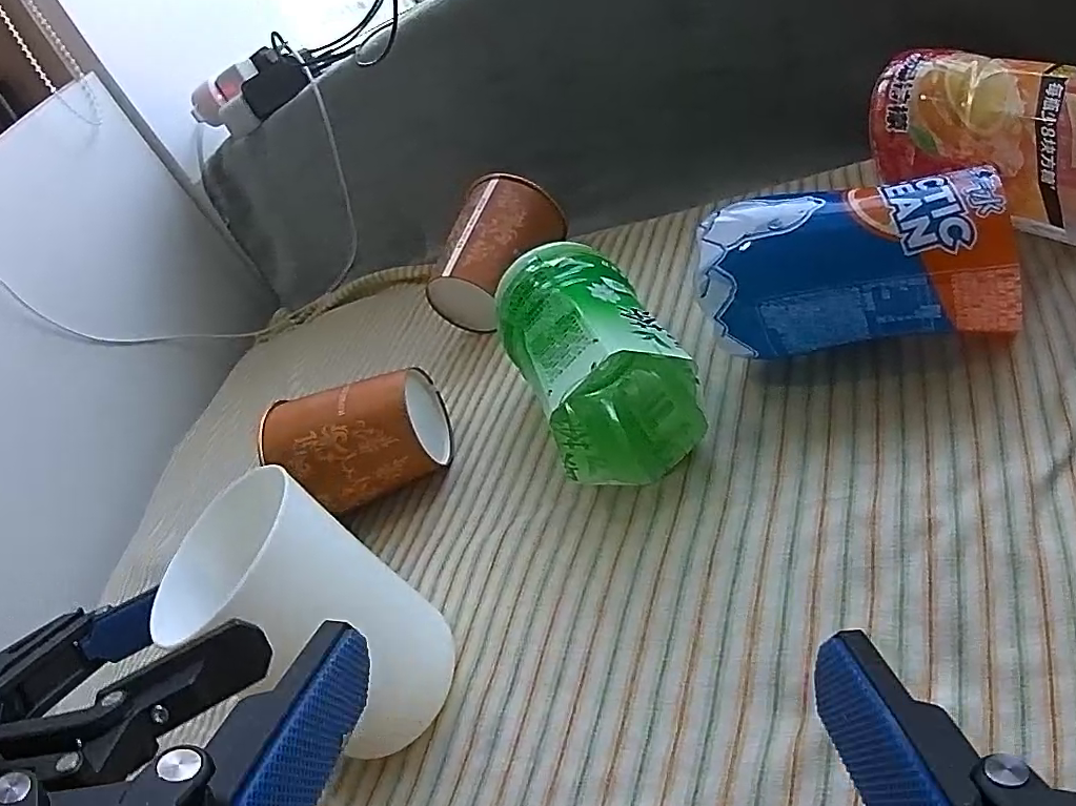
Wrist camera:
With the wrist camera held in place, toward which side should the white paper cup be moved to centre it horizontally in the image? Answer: Right
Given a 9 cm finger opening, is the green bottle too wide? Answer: Nope
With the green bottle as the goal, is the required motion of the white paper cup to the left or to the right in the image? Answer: Right
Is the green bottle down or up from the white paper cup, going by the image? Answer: Up
